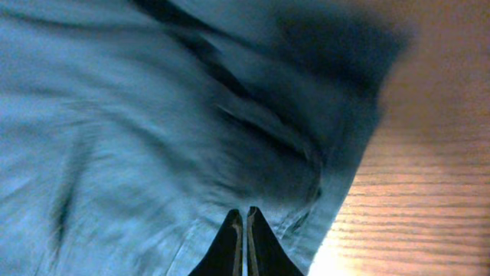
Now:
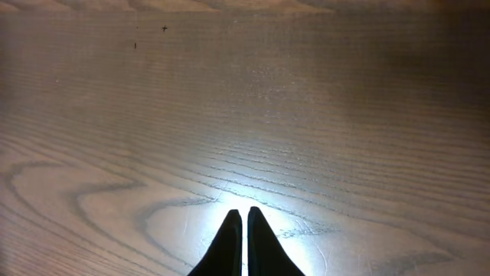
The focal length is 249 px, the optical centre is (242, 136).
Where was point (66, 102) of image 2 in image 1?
out of view
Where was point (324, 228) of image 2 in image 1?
out of view
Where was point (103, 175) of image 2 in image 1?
out of view
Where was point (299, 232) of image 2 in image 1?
out of view
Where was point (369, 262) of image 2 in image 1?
out of view
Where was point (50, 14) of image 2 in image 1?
out of view
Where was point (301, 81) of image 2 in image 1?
[157, 120]
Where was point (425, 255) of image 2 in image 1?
out of view
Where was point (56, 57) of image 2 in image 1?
out of view
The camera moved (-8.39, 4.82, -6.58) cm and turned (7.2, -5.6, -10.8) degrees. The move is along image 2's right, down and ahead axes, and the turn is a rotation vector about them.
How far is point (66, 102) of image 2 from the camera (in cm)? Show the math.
In image 1: out of view, so can't triangulate
Depth by eye ≈ 28.8 cm
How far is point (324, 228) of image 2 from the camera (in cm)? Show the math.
In image 1: out of view, so can't triangulate
Depth by eye ≈ 21.1 cm
